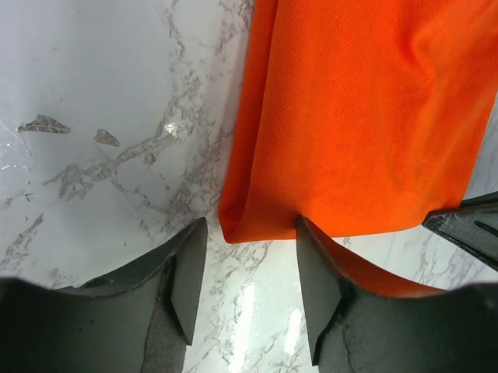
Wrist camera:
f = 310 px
Measure the gap from the fingertips to the orange t-shirt near (367, 100).
97 mm
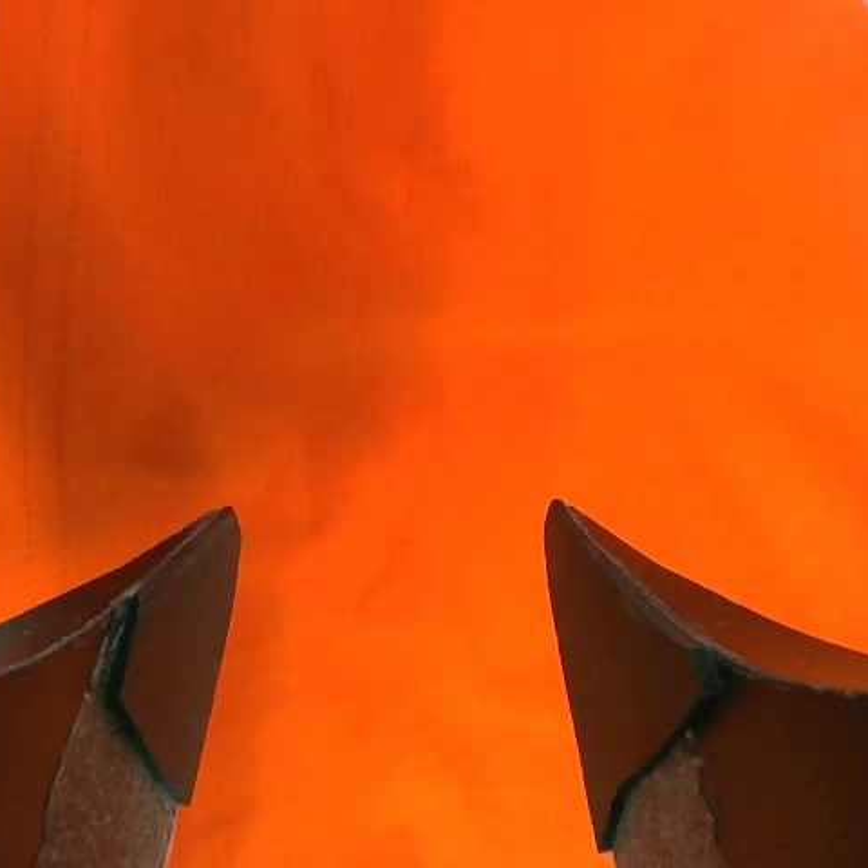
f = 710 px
Measure the gap from the fingertips to the orange fabric near (378, 275).
54 mm
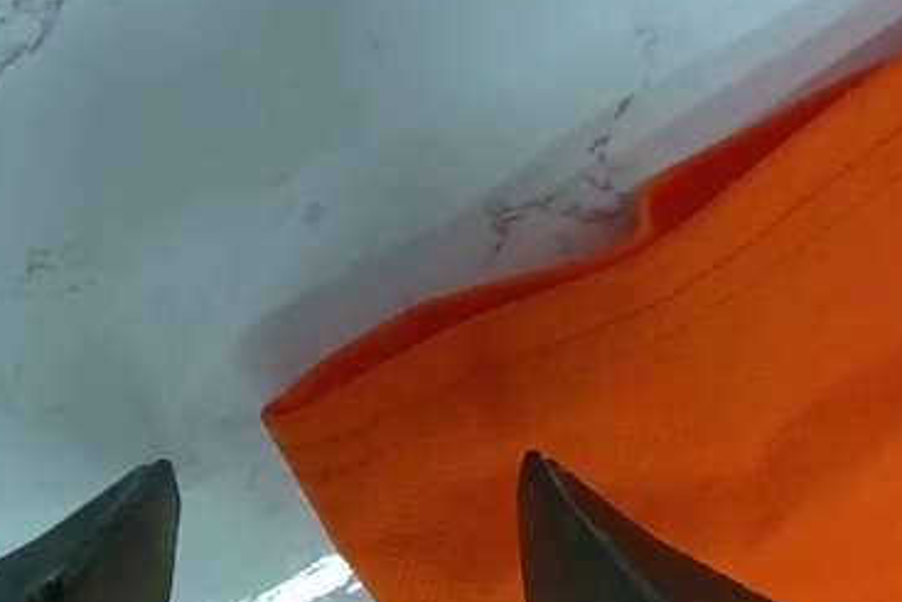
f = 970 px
Measure the gap from the fingertips to the orange fabric near (839, 374).
94 mm
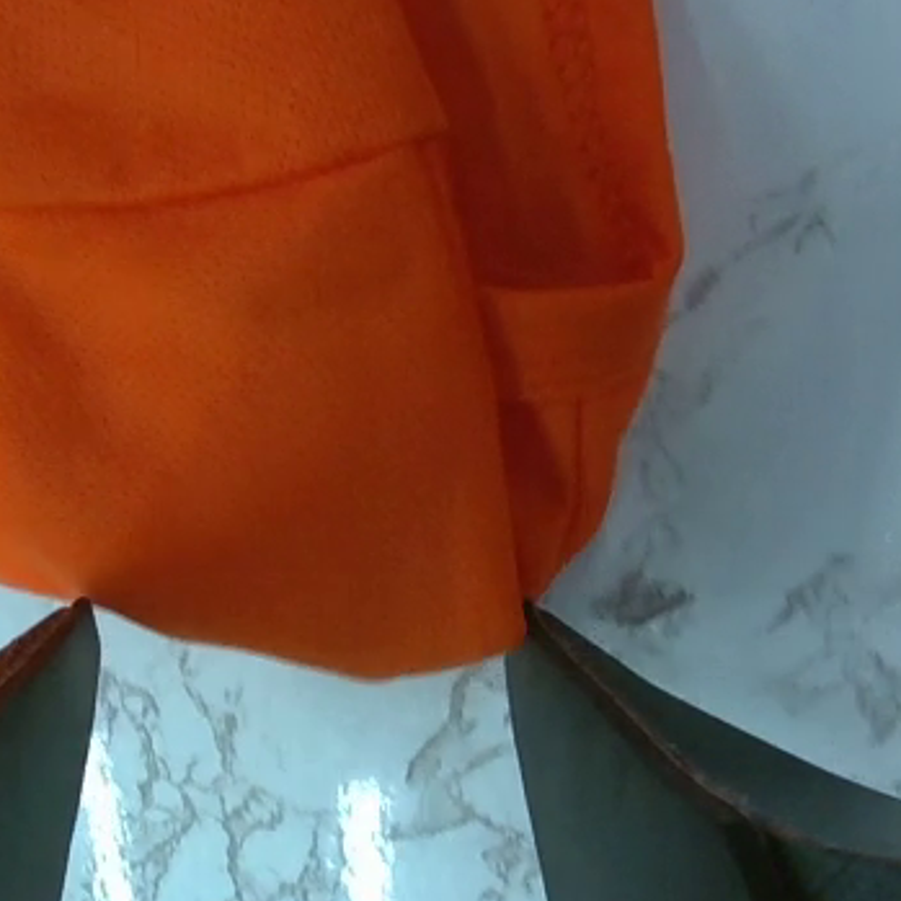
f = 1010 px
Measure the gap from the fingertips to the orange t-shirt near (176, 246).
58 mm
